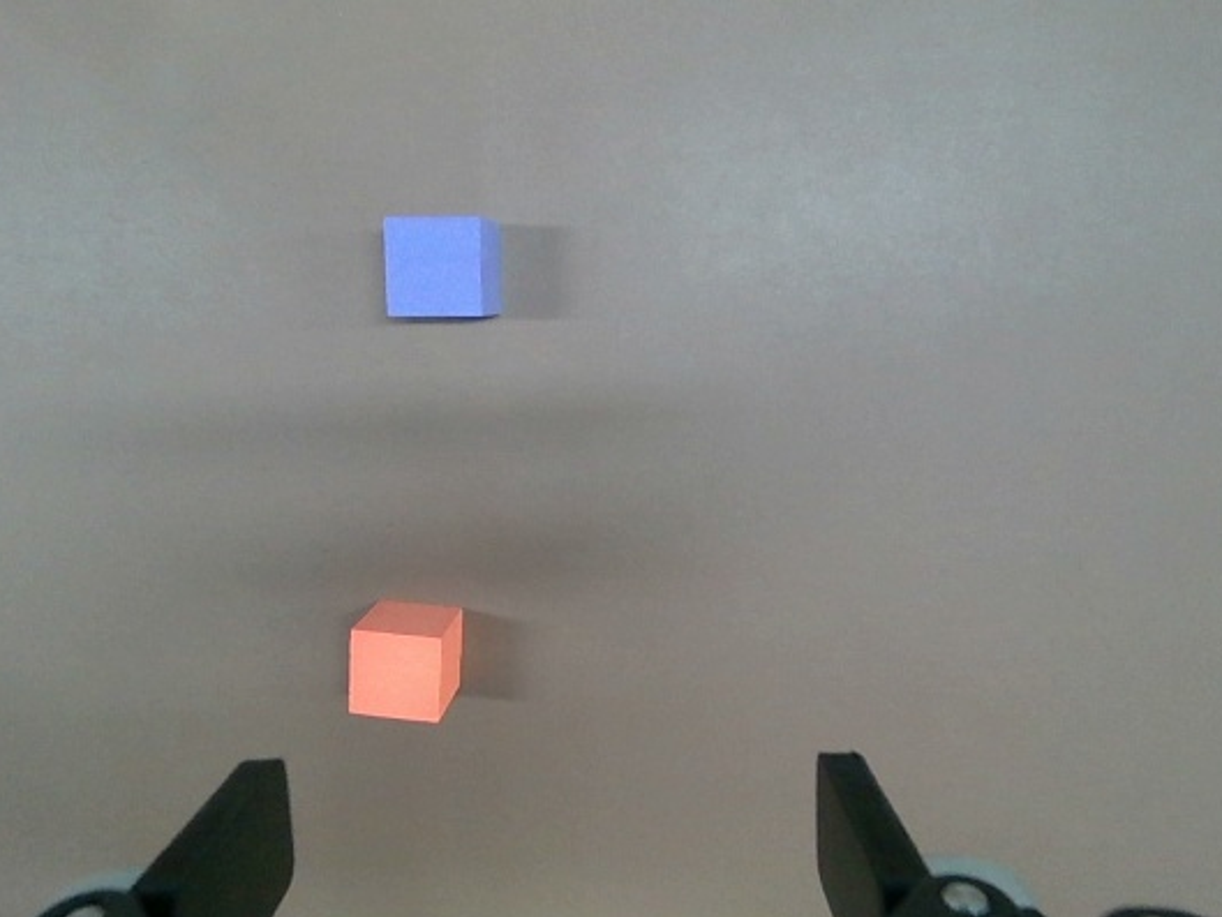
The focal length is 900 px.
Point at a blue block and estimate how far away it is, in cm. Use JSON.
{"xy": [440, 257], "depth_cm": 53.7}
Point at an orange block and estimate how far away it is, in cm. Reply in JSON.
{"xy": [405, 643], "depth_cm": 58.7}
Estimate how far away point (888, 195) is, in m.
0.569
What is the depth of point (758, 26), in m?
0.557
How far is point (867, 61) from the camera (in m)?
0.556
